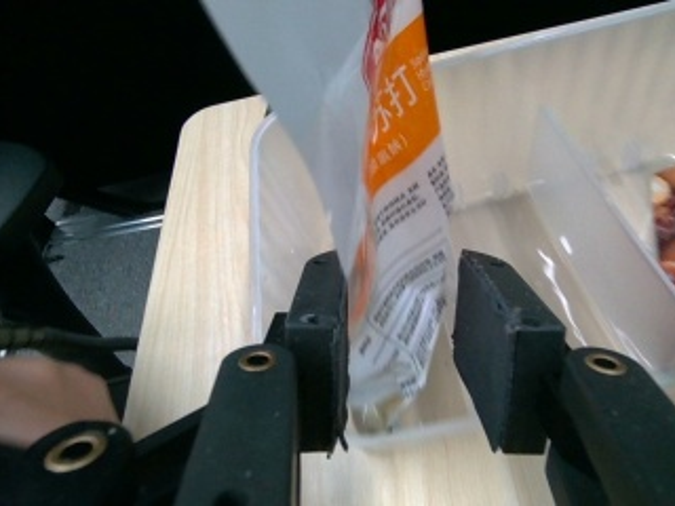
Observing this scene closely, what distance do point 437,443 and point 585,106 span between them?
183 millimetres

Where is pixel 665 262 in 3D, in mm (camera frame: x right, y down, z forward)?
(159, 5, 214)

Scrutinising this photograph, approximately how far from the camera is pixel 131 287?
1166mm

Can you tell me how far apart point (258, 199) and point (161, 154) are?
3.060 ft

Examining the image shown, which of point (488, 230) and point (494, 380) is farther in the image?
point (488, 230)

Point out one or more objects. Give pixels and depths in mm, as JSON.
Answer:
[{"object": "bin", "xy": [568, 95], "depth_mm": 224}, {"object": "thin divider", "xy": [610, 241], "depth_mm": 199}, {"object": "white-and-orange pouch", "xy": [397, 211], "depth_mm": 163}]

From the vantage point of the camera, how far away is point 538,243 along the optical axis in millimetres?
248

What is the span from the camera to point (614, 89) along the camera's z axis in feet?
0.733

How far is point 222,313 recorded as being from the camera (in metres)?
0.268

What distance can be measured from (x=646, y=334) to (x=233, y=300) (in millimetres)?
210

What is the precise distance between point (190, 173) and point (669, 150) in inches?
12.26

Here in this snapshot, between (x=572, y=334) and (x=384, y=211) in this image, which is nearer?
(x=384, y=211)

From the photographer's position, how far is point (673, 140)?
0.247 m

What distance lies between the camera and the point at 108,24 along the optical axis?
0.781 meters

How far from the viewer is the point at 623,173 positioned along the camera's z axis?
26.0 centimetres

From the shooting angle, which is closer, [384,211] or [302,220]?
[384,211]

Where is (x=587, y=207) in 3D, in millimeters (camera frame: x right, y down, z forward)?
(118, -21, 211)

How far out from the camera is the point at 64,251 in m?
1.285
